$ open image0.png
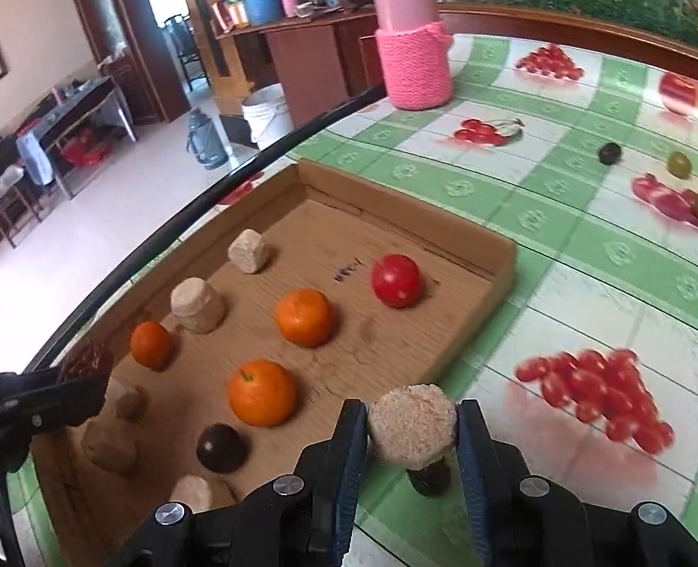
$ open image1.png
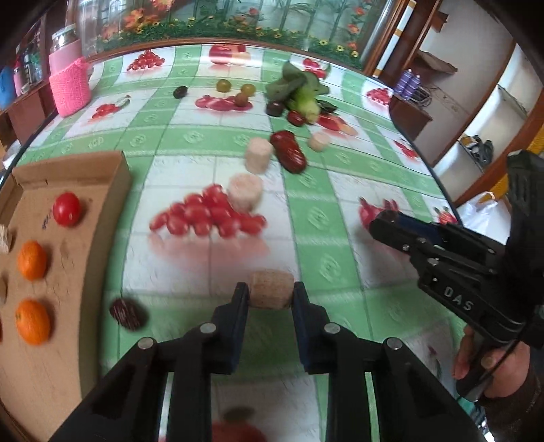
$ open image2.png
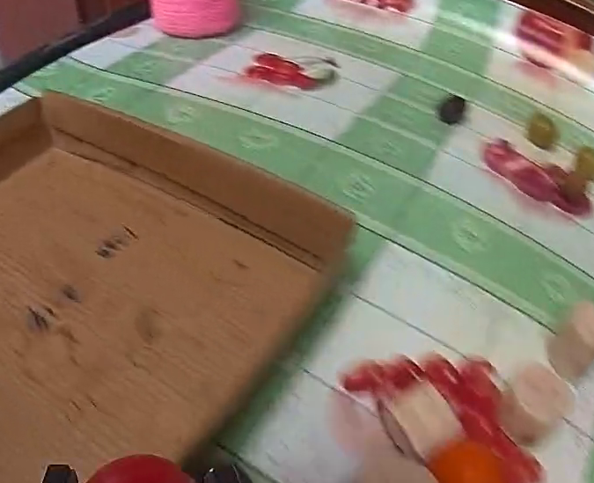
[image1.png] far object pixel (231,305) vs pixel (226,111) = pixel (226,111)
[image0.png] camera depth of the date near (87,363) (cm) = 16
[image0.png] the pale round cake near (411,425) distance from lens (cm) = 11
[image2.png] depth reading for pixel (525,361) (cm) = 23
